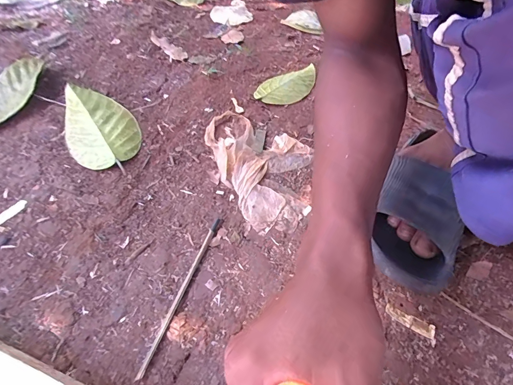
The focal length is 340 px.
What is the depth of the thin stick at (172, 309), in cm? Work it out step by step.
Edges: (219, 218), (136, 381)
Actual size ≈ 20.9 cm
Size in pixels = √((219 − 136)² + (381 − 218)²) = 183 px
Distance from the camera = focal length × actual size ÷ size in pixels = 340 × 20.9 ÷ 183 = 38.8 cm
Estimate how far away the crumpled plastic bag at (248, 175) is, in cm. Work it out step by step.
Edges: (213, 117), (293, 230)
Actual size ≈ 19.5 cm
Size in pixels = √((293 − 213)² + (230 − 117)²) = 138 px
Distance from the camera = focal length × actual size ÷ size in pixels = 340 × 19.5 ÷ 138 = 48.0 cm
